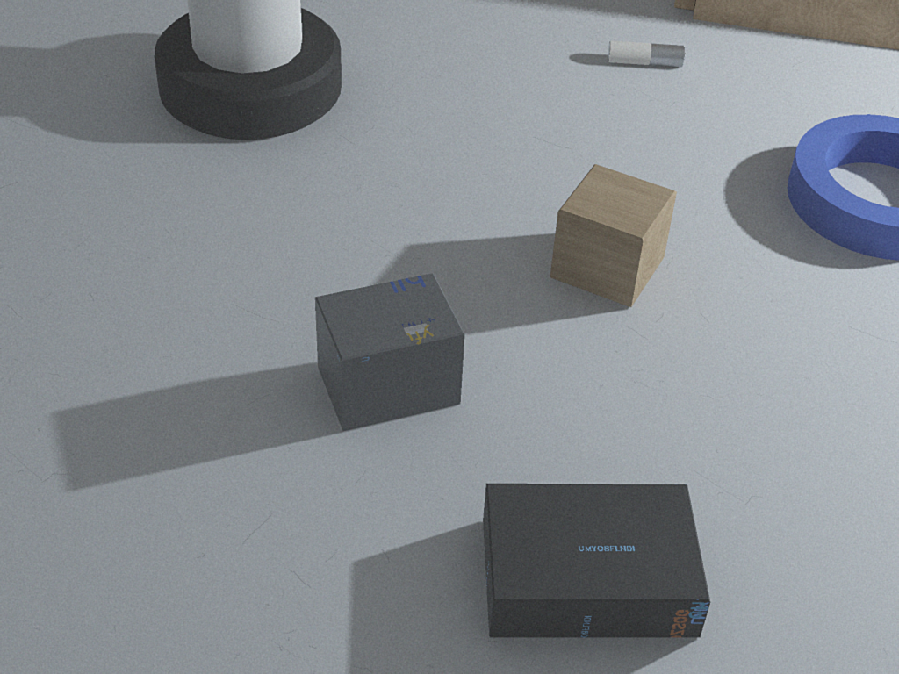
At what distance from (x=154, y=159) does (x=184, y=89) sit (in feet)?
0.150

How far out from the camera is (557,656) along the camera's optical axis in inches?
22.46

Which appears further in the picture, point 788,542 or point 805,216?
point 805,216

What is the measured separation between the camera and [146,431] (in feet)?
2.143

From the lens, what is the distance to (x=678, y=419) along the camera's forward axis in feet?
2.204

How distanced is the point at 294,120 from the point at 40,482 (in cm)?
29.7

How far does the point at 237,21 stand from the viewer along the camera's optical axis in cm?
79.4

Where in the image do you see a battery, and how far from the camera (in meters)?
[646,53], 0.897 meters

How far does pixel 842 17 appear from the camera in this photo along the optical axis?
0.927 meters

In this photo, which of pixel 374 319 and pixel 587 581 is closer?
pixel 587 581

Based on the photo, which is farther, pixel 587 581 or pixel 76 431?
pixel 76 431

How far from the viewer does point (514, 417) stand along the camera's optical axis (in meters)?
0.669

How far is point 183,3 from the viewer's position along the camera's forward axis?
941 millimetres

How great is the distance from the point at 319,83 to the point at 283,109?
0.092 feet

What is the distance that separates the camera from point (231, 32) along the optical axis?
0.800 m

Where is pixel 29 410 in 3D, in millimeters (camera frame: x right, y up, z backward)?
(-206, -36, -660)

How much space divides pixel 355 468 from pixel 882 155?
0.405m

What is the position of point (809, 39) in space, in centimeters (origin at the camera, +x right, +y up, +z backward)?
(25.1, 20.7, -93.8)
